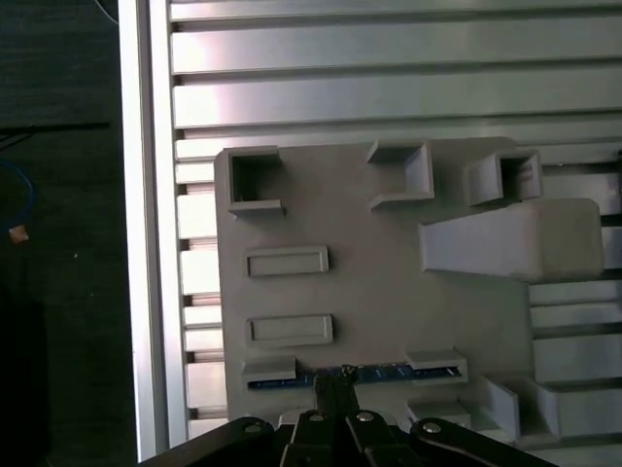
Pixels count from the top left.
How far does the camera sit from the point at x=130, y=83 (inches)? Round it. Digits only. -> 11
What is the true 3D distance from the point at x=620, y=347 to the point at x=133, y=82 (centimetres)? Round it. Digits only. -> 40
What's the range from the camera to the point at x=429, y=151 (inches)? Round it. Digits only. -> 9
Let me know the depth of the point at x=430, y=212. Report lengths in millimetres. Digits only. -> 272
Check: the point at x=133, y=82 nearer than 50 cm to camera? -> yes
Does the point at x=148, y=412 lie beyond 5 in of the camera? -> yes
